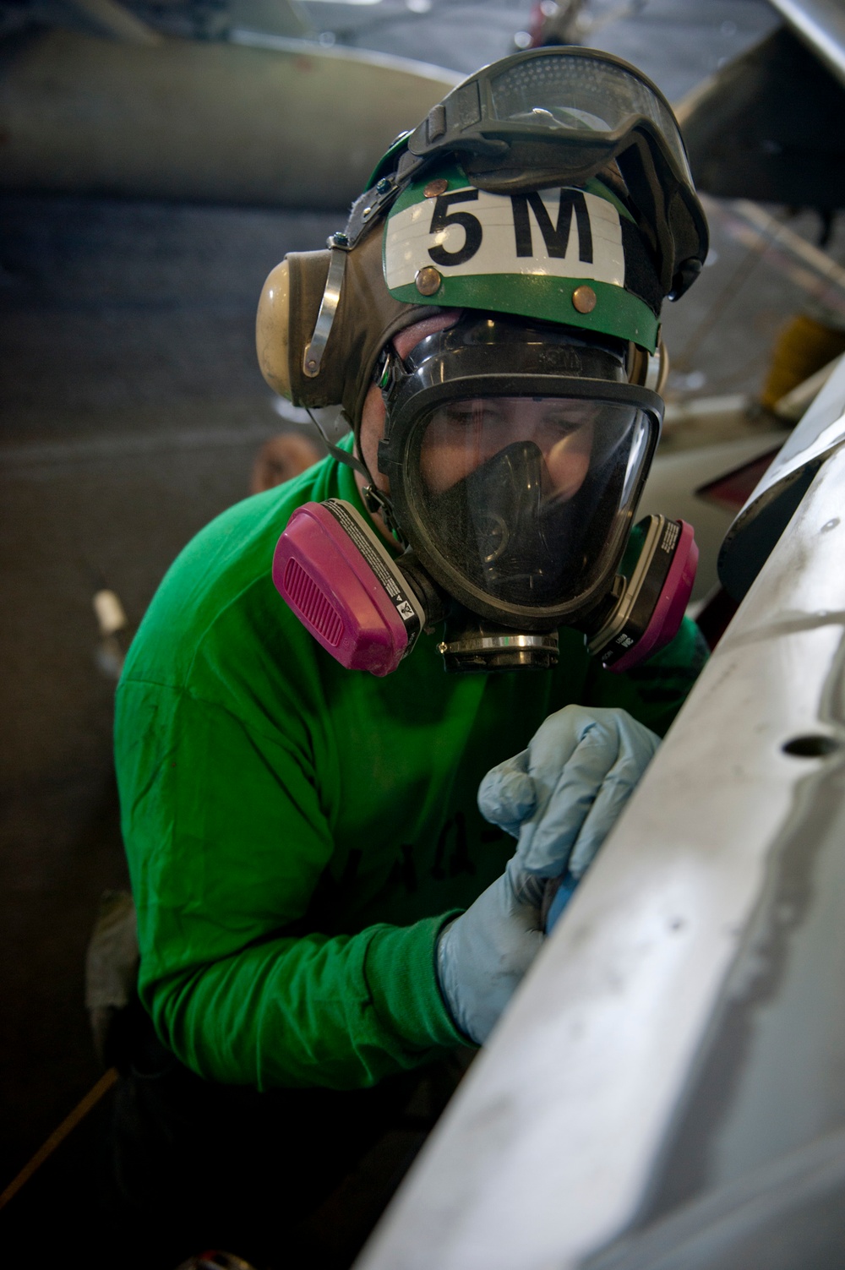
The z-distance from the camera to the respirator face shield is 61 centimeters.
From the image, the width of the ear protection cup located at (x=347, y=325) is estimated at 8 centimeters.
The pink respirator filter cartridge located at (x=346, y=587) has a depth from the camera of 60 centimeters.
